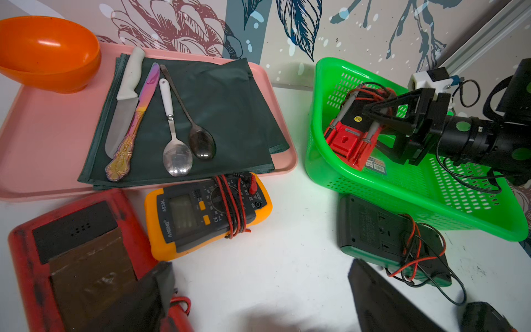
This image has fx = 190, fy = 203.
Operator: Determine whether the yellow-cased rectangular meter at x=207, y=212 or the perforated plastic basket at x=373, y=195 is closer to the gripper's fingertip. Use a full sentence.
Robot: Measured against the yellow-cased rectangular meter at x=207, y=212 and the perforated plastic basket at x=373, y=195, the gripper tips sit closer to the yellow-cased rectangular meter.
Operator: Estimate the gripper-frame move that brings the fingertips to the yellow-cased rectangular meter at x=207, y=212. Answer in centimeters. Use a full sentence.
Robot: In the gripper frame, the offset from the fingertips to the yellow-cased rectangular meter at x=207, y=212 is 6.2 centimeters to the left, 5.2 centimeters down and 9.8 centimeters forward.
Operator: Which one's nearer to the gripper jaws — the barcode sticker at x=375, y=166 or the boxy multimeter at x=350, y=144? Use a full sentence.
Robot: Of the barcode sticker at x=375, y=166 and the boxy multimeter at x=350, y=144, the one the claw is nearest to is the boxy multimeter.
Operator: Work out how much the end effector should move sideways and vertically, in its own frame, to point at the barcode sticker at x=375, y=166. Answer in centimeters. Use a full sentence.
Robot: To line the gripper up with the barcode sticker at x=375, y=166 in its own frame, it should move 23.3 centimeters to the right and 9.2 centimeters down.
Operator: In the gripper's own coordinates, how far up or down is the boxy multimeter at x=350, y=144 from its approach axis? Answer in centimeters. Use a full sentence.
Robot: For the arm to point straight at the boxy multimeter at x=350, y=144, its up/down shift in the tool frame is 2.3 centimeters down.
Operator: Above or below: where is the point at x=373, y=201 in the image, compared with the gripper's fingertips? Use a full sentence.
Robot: The point at x=373, y=201 appears above the gripper's fingertips in the image.
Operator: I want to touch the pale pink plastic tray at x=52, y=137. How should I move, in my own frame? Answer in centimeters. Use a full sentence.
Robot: Relative to the jaws and in their own frame, the pale pink plastic tray at x=52, y=137 is 26.8 centimeters to the left, 0.8 centimeters up and 16.2 centimeters forward.
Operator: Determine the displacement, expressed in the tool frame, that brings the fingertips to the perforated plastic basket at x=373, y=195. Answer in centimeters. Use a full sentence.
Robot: The TCP reaches the perforated plastic basket at x=373, y=195 after a tool-frame translation of 17.4 centimeters to the right, 8.6 centimeters down and 17.5 centimeters forward.
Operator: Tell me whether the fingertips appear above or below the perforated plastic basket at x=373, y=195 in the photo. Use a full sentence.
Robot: In the photo, the fingertips are below the perforated plastic basket at x=373, y=195.
